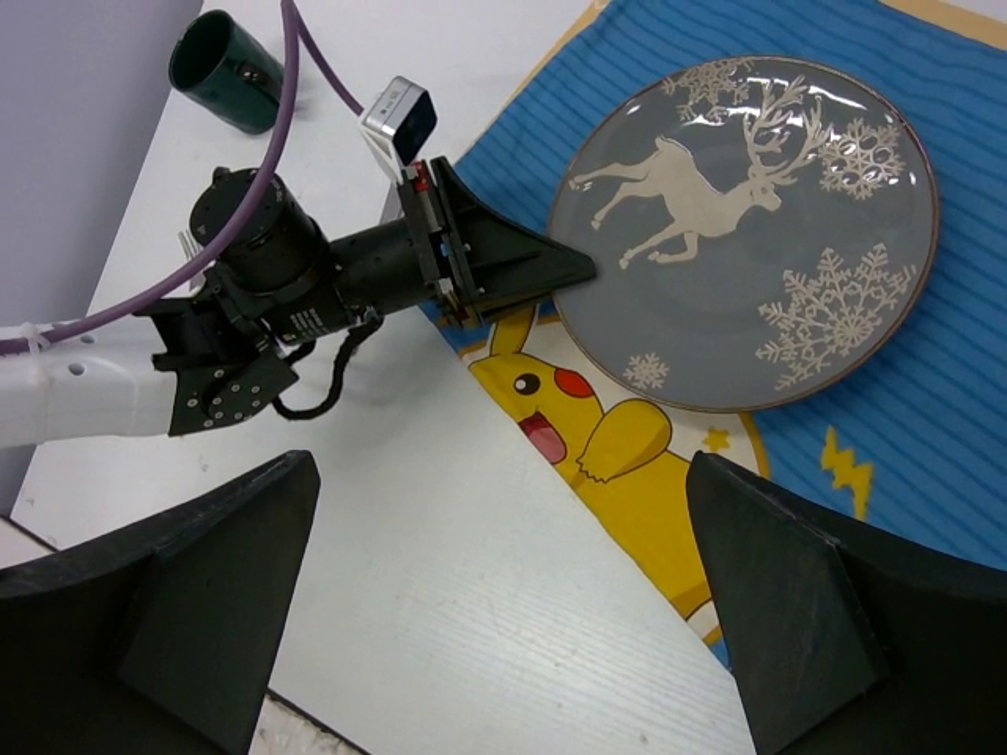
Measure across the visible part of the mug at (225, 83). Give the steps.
Real size ≈ 8.2 cm
Endpoints: (208, 108), (256, 40)
Size in the image = sqrt((256 - 208)^2 + (108 - 40)^2) = 83 px
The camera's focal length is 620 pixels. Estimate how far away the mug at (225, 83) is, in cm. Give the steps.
Distance from the camera = focal length * real size / size in the image = 620 * 8.2 / 83 = 61.3 cm
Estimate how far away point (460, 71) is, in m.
0.55
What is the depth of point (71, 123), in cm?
71.4
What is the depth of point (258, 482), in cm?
11.8
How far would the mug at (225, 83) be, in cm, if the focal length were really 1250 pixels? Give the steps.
Distance from the camera = focal length * real size / size in the image = 1250 * 8.2 / 83 = 123.5 cm
